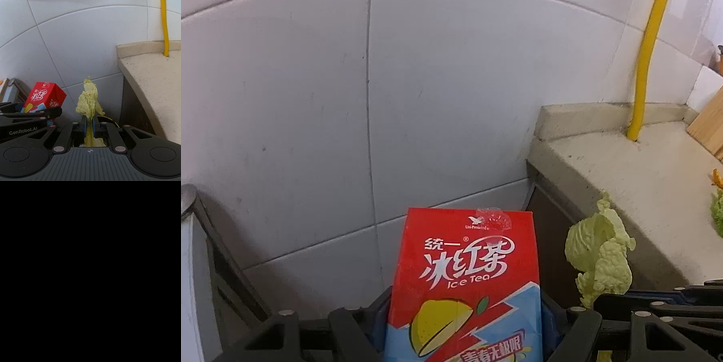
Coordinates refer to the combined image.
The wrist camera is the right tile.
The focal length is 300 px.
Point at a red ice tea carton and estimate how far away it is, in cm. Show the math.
Location: (466, 290)
Edges: (391, 294), (540, 298)
Span in pixels = √((540 − 391)² + (298 − 294)²) = 149 px
Actual span ≈ 5.9 cm
Distance = focal length × actual span ÷ span in pixels = 300 × 5.9 ÷ 149 = 11.9 cm
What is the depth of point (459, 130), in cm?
28.8
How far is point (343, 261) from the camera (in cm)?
32.9
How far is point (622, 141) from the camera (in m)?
0.388
